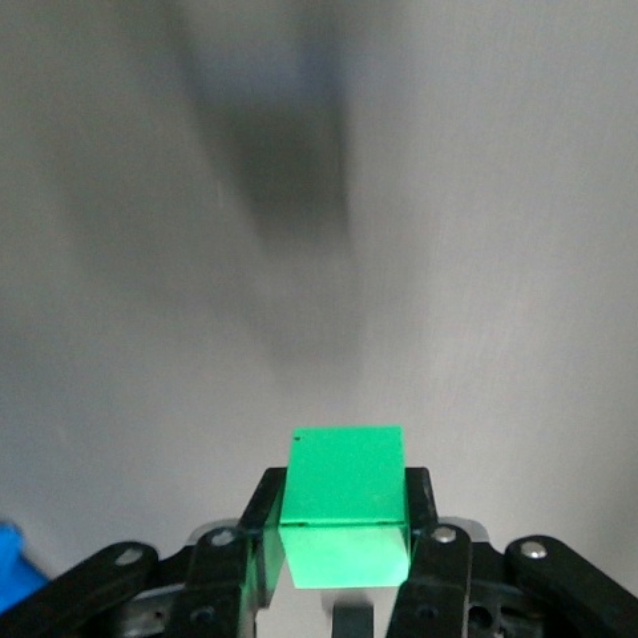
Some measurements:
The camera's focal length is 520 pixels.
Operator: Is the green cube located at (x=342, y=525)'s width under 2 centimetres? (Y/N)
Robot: N
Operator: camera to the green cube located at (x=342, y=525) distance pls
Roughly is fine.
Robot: 0.13 metres
